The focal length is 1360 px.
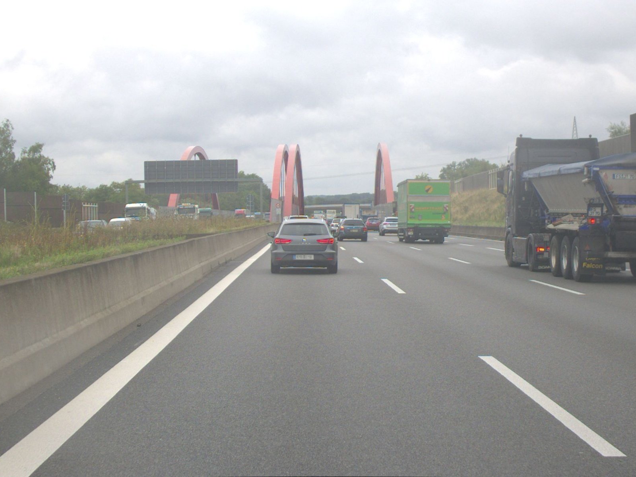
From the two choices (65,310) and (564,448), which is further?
(65,310)

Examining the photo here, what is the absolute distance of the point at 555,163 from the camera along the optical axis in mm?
39477

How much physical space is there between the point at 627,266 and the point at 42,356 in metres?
20.2

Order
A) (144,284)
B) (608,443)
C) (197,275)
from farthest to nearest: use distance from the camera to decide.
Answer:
1. (197,275)
2. (144,284)
3. (608,443)

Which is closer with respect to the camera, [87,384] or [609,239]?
[87,384]

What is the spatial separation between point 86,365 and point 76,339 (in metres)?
0.28

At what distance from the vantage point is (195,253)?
2921 cm

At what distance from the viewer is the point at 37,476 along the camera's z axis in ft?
25.8

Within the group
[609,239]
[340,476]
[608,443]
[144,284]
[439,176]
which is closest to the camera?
[340,476]

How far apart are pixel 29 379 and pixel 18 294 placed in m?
0.75

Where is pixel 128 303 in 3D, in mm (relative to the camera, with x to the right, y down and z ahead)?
(-2512, 860, 18115)

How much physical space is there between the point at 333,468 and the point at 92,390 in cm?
403

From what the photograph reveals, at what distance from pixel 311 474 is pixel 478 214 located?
7113cm

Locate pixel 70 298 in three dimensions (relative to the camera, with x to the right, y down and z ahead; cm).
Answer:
(-256, 61, 1410)

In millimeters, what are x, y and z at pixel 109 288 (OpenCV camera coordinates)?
(-2547, 611, 16619)

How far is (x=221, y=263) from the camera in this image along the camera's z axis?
35431mm

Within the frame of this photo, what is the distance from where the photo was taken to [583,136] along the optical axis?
3955cm

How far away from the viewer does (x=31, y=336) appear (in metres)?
11.9

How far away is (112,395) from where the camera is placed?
11464 millimetres

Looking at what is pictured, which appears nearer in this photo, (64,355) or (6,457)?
(6,457)

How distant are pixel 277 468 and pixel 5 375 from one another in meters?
3.27

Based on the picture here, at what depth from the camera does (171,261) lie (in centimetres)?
2427

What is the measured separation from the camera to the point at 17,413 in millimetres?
10366
